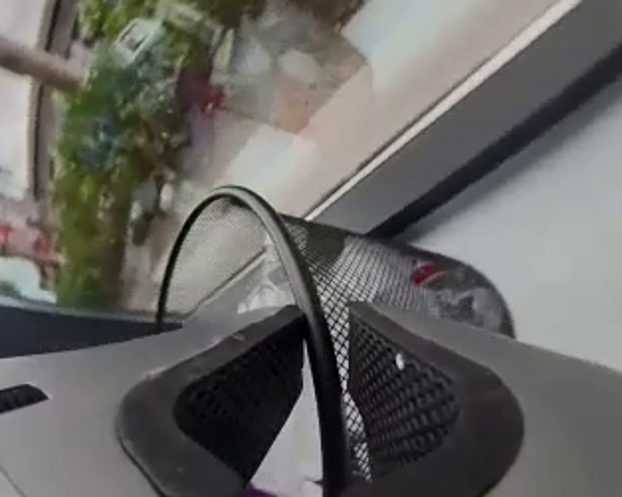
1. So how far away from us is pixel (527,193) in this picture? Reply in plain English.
Around 262 millimetres.
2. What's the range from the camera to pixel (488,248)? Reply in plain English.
Somewhere near 295 millimetres.
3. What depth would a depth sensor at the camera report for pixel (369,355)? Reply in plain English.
Around 107 millimetres.
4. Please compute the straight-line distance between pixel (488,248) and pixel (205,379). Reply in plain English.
Estimated: 305 millimetres.
